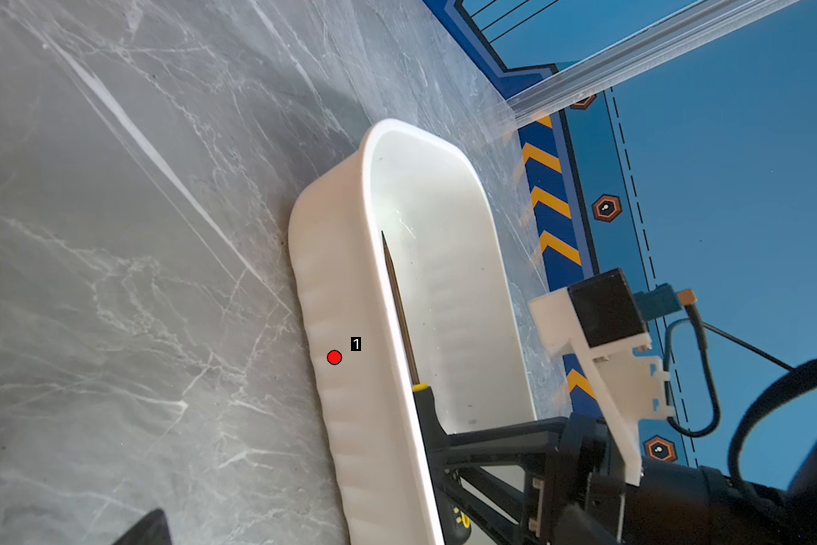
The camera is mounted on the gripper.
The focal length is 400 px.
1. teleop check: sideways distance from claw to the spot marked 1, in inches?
0.6 inches to the left
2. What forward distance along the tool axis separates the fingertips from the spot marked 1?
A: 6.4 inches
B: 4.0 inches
B
